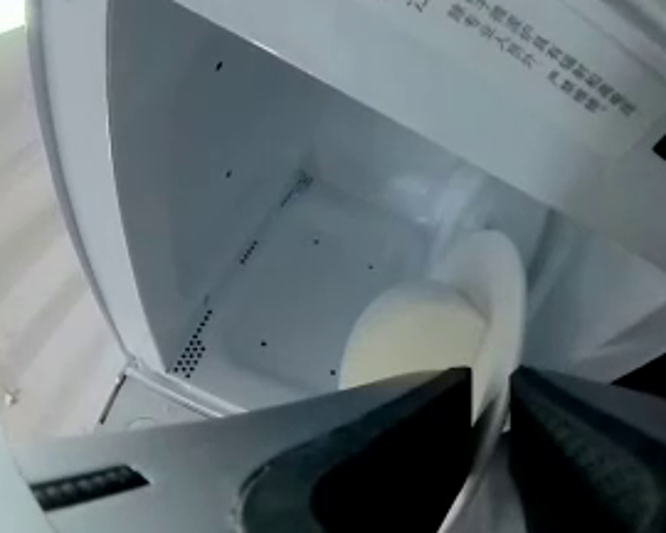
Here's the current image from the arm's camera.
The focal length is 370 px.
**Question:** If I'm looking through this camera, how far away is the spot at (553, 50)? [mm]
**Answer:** I'd estimate 48 mm.

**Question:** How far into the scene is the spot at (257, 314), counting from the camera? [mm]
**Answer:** Roughly 352 mm.

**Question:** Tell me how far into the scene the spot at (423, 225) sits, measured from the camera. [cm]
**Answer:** Somewhere near 44.4 cm.

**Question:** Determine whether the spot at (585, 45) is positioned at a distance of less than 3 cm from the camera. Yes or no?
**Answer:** no

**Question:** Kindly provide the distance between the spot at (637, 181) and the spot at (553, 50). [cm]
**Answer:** About 3.7 cm apart.

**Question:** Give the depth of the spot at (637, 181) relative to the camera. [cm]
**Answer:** It's roughly 6.0 cm from the lens.

